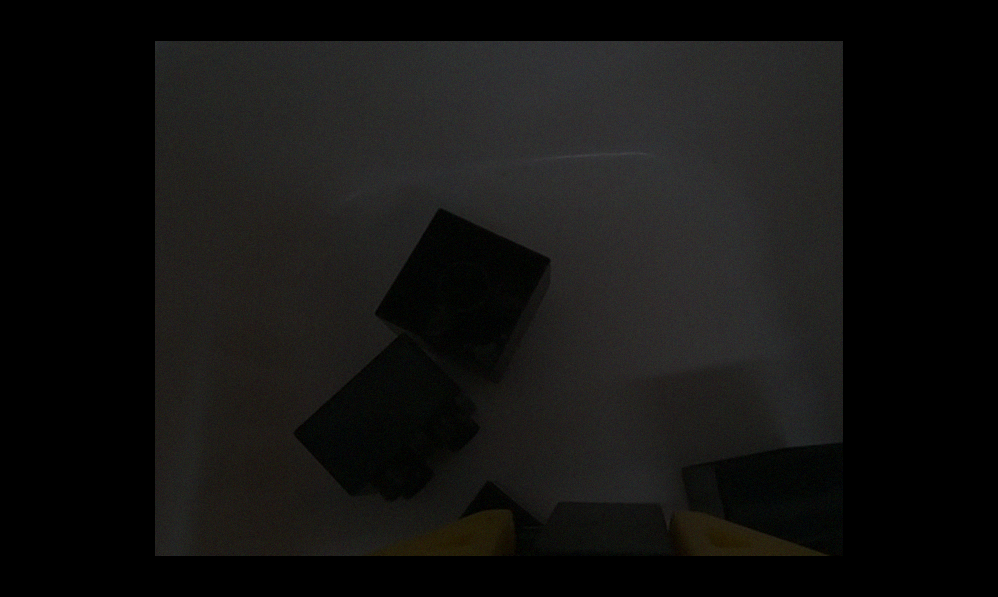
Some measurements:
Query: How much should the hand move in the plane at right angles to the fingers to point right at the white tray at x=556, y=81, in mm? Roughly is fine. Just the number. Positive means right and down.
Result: [-8, -68]
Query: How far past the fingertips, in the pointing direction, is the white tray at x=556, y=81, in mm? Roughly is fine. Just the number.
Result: 90
